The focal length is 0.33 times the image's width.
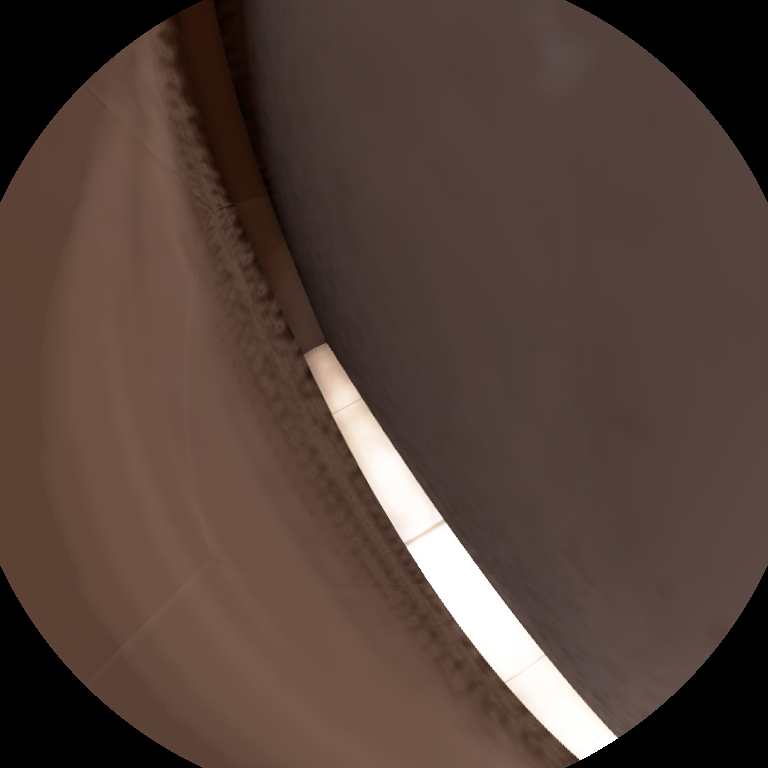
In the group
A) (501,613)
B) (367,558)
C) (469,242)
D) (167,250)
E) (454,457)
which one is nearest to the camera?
(167,250)

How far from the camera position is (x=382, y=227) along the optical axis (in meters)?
0.17

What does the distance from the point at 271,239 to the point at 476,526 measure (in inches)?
39.51

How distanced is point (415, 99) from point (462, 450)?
0.903 ft

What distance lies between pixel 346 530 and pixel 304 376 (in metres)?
0.41

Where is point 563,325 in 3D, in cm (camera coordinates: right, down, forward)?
(6.8, -2.2, 7.9)

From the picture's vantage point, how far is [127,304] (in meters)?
0.04

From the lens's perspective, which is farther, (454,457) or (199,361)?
(454,457)

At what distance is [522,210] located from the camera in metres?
0.07

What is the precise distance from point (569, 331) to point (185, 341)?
5.24 inches

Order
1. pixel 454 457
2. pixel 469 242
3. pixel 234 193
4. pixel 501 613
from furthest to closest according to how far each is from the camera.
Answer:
1. pixel 234 193
2. pixel 501 613
3. pixel 454 457
4. pixel 469 242

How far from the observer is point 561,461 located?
0.11 meters

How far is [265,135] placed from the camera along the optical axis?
0.976 ft

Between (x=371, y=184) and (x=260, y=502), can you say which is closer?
(x=260, y=502)

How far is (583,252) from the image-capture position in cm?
5.6

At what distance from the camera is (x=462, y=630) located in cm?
36.8

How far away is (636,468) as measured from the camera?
63mm

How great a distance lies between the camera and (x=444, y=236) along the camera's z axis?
0.12 metres

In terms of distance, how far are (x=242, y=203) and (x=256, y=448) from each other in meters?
0.92

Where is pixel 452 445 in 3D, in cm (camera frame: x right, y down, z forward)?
(7.4, 6.7, 26.6)

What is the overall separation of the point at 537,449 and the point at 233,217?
2.129 feet

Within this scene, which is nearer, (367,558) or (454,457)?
(367,558)

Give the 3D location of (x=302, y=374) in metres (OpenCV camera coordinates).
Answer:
(-0.161, -0.019, 0.488)
